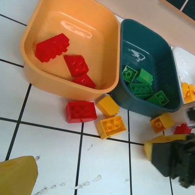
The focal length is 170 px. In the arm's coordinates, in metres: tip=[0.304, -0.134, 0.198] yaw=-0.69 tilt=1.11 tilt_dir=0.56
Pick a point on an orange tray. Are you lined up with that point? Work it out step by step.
Orange tray: pixel (109, 51)
Going straight down, the gripper lands at: (46, 190)
Error right in the picture ≈ 0.069 m
Error up in the picture ≈ 0.278 m
Picture right, in the arm's axes = (cos(yaw), sin(yaw)) = (cos(-0.69), sin(-0.69)) = (0.771, -0.637)
Picture up, in the arm's axes = (-sin(yaw), cos(yaw)) = (0.637, 0.771)
Move = error right × picture right + error up × picture up = 0.069 × (0.771, -0.637) + 0.278 × (0.637, 0.771) = (0.230, 0.170) m
New position = tip + move = (0.304, -0.134) + (0.230, 0.170) = (0.534, 0.036) m
Distance to move = √(0.230² + 0.170²) = 0.286 m
Lined up (within 0.02 m)? 0.286 ≥ 0.02, so no
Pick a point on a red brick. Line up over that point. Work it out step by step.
Red brick: pixel (80, 111)
Going straight down, the gripper lands at: (46, 190)
Error right in the picture ≈ 0.027 m
Error up in the picture ≈ 0.120 m
Picture right, in the arm's axes = (cos(yaw), sin(yaw)) = (cos(-0.69), sin(-0.69)) = (0.771, -0.637)
Picture up, in the arm's axes = (-sin(yaw), cos(yaw)) = (0.637, 0.771)
Move = error right × picture right + error up × picture up = 0.027 × (0.771, -0.637) + 0.120 × (0.637, 0.771) = (0.097, 0.075) m
New position = tip + move = (0.304, -0.134) + (0.097, 0.075) = (0.401, -0.059) m
Distance to move = √(0.097² + 0.075²) = 0.123 m
Lined up already (within 0.02 m)? 0.123 ≥ 0.02, so no
